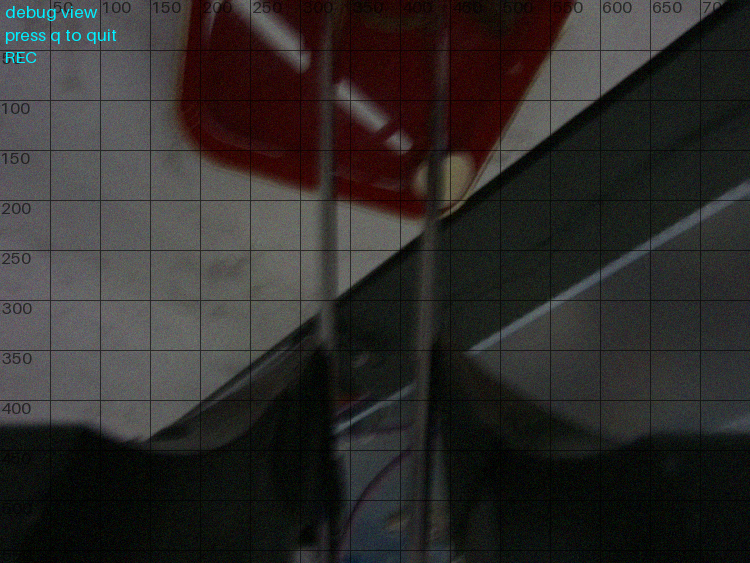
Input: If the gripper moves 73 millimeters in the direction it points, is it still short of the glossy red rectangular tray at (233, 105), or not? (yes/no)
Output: yes
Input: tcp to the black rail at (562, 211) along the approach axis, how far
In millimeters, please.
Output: 154 millimeters
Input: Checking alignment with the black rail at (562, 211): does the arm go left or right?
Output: right
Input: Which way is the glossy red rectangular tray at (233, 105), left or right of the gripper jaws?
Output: left
